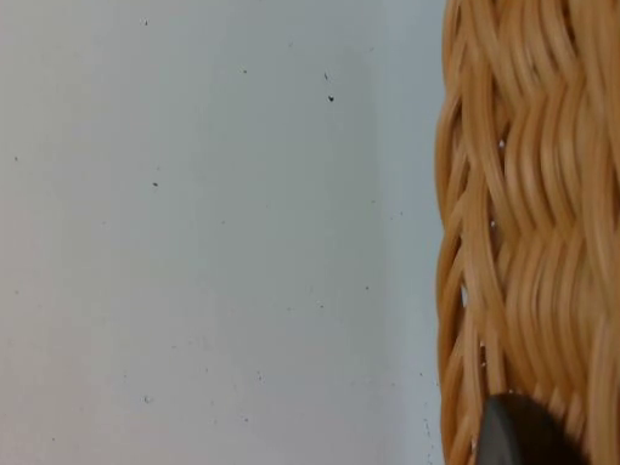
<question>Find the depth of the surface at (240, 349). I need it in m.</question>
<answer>I'd say 0.298 metres.</answer>
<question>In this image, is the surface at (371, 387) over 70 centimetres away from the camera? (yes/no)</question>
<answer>no</answer>
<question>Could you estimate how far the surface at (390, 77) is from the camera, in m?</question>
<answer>Close to 0.359 metres.</answer>
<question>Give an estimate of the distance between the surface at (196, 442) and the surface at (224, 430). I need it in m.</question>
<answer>roughly 0.012 metres</answer>
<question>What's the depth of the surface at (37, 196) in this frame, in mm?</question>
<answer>266 millimetres or so.</answer>
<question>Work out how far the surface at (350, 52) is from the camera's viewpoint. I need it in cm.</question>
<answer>Approximately 34.8 centimetres.</answer>
